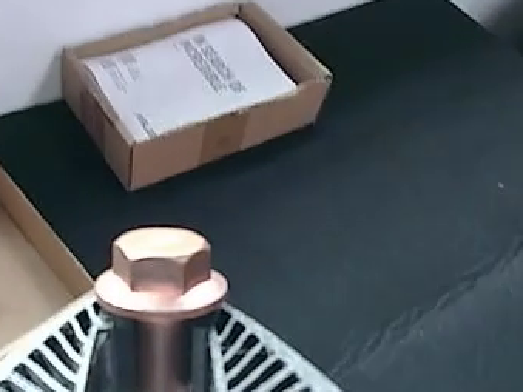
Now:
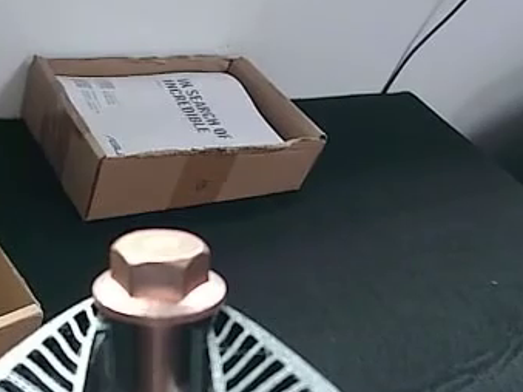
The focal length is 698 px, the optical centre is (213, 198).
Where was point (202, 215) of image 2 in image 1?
[230, 165]
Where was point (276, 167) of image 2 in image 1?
[289, 112]
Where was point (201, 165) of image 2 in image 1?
[219, 128]
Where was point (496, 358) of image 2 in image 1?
[495, 260]
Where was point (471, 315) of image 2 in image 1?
[476, 222]
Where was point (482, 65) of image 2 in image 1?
out of view
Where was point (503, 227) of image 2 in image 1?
[518, 122]
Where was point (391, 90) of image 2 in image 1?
out of view
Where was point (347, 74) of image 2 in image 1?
out of view
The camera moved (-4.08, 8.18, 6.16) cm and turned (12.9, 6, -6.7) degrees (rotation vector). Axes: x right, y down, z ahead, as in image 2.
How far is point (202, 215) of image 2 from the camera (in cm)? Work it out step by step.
Match in image 1: (230, 165)
Lens distortion: small
Corrected for the turn = (230, 165) rotated by (-12.9, -6, 6.7) degrees = (151, 321)
Disparity in y = 321 - 215 = 106 px
Pixels from centre = 321 - 198 = 123 px
Depth = (focal length × move down - pixels from centre × move ahead) / disparity = (698 × 8.18 - 123 × 6.16) / 106 = (5709.64 - 757.68) / 106 = 4951.96 / 106 = 46.7 cm
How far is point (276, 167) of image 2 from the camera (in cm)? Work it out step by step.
Match in image 1: (289, 112)
Lens distortion: small
Corrected for the turn = (289, 112) rotated by (-12.9, -6, 6.7) degrees = (216, 275)
Disparity in y = 275 - 167 = 108 px
Pixels from centre = 275 - 198 = 77 px
Depth = (focal length × move down - pixels from centre × move ahead) / disparity = (698 × 8.18 - 77 × 6.16) / 108 = (5709.64 - 474.32) / 108 = 5235.32 / 108 = 48.5 cm
